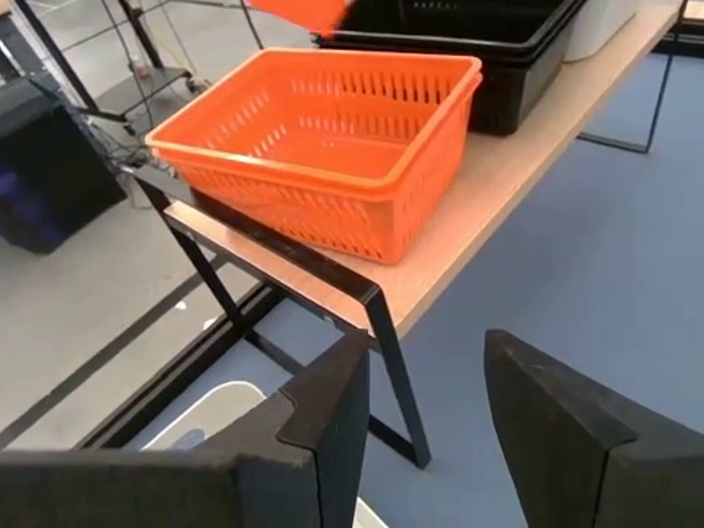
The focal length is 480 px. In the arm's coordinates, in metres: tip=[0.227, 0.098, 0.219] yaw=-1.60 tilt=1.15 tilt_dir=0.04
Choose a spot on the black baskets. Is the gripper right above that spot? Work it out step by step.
Black baskets: at (483, 46)
Spot straight below the gripper: below the image
Offset right in the image ≈ 0.042 m
Offset up in the image ≈ 0.202 m
Image right, in the arm's axes = (cos(yaw), sin(yaw)) = (cos(-1.60), sin(-1.60)) = (-0.029, -1.000)
Image up, in the arm's axes = (-sin(yaw), cos(yaw)) = (1.000, -0.029)
Move = offset right × image right + offset up × image up = 0.042 × (-0.029, -1.000) + 0.202 × (1.000, -0.029) = (0.201, -0.048) m
Goal = tip + move = (0.227, 0.098) + (0.201, -0.048) = (0.428, 0.050) m
Distance to move = √(0.201² + (-0.048)²) = 0.207 m
Lined up (within 0.02 m)? 0.207 ≥ 0.02, so no
